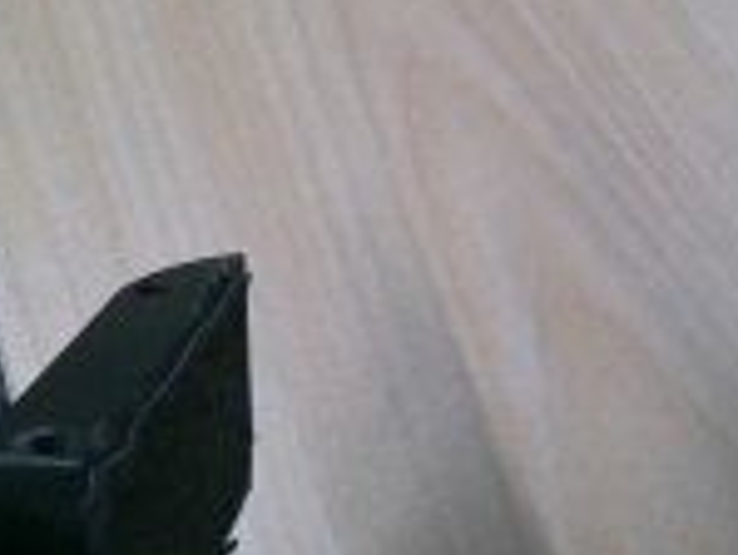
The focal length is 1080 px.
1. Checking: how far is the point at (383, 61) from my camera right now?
15.7 centimeters
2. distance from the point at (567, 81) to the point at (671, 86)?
1.4 centimeters
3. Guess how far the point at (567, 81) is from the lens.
14.9 centimeters
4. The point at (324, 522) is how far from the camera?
13.0 centimeters
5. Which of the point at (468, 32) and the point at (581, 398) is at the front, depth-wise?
The point at (581, 398)
